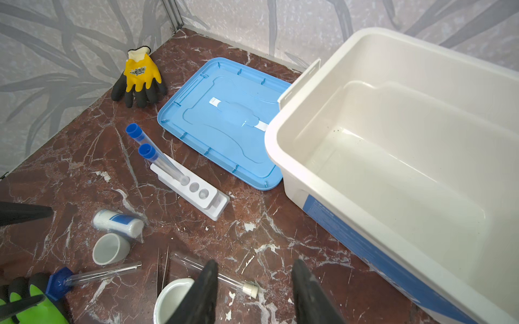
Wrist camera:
**Would the cup near (110, 251) have to move left to line up with the gripper?**
No.

**How do I get the cup near (110, 251) to the location of the blue lid near (217, 114)? Answer in camera directions: left/right, up/down, forward/back. Answer in centimeters.**
Right 15.2 cm, then up 24.8 cm, then forward 12.9 cm.

**Taking the blue lid near (217, 114) as the fixed target, in which direction, right or left, must the long tube near (100, 274) travel within the frame?**
Right.

**what vertical direction in the picture gets the gripper away from the long tube near (100, 274), down or up?**
Up.

